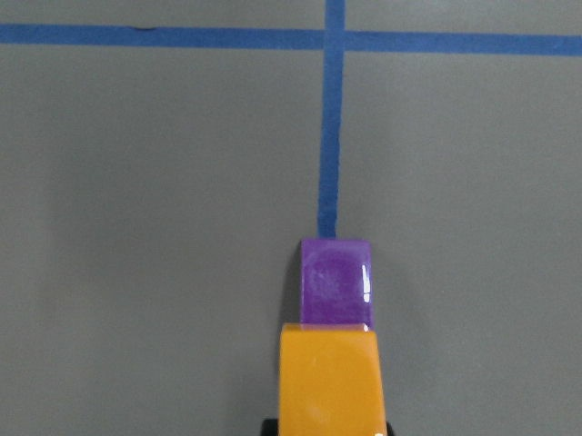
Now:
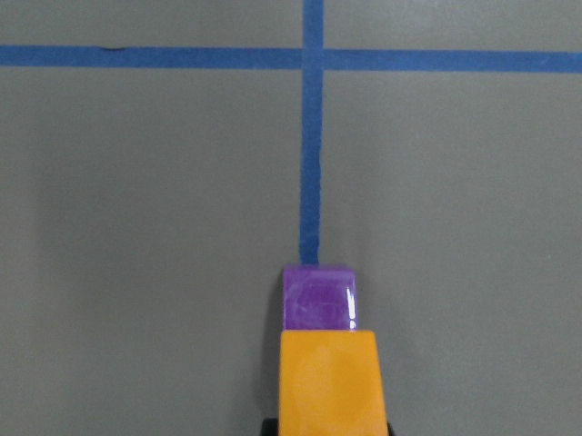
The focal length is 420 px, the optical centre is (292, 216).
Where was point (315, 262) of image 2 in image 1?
[332, 236]
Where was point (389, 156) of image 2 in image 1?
[406, 134]
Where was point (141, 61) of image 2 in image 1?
[171, 40]
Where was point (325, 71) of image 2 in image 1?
[345, 52]
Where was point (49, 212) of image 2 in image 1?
[82, 182]
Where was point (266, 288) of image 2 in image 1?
[286, 258]
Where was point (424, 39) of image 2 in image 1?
[441, 22]
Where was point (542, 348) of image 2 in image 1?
[550, 322]
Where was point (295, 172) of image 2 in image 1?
[315, 148]
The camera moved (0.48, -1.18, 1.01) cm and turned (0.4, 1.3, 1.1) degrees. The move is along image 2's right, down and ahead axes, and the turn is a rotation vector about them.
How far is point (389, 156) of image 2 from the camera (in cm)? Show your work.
Same point in image 1: (406, 134)
Lens distortion: small
Corrected for the turn = (406, 134) rotated by (-0.4, -1.3, -1.1) degrees = (394, 135)
Parallax in y = 135 - 156 = -21 px
Pixels from centre = 135 - 216 = -81 px
Depth = (focal length * move down - pixels from centre * move ahead) / parallax = (420 * (-1.18) - (-81) * 1.01) / (-21) = (-495.6 - (-81.81)) / (-21) = -413.79 / (-21) = 19.7 cm
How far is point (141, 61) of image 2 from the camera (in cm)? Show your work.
Same point in image 1: (171, 40)
Lens distortion: small
Corrected for the turn = (171, 40) rotated by (-0.4, -1.3, -1.1) degrees = (158, 45)
Parallax in x = 158 - 141 = 17 px
Pixels from centre = 158 - 292 = -134 px
Depth = (focal length * move right - pixels from centre * move ahead) / parallax = (420 * 0.48 - (-134) * 1.01) / 17 = (201.6 - (-135.34)) / 17 = 336.94 / 17 = 19.8 cm
